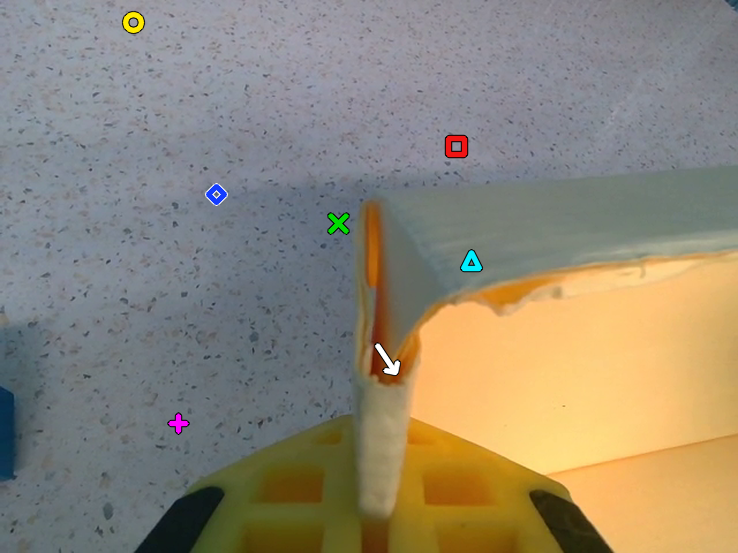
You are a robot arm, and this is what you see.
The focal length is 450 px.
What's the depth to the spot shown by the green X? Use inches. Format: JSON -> {"answer_in": 9.9}
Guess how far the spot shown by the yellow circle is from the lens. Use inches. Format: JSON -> {"answer_in": 11.5}
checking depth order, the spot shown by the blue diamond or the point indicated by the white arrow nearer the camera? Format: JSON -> {"answer": "point indicated by the white arrow"}
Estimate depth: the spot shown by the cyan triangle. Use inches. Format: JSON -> {"answer_in": 2.5}
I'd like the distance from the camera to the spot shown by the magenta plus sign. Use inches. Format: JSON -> {"answer_in": 7.3}
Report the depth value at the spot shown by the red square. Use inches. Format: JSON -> {"answer_in": 12.1}
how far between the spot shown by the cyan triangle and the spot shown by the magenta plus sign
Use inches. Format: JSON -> {"answer_in": 6.5}
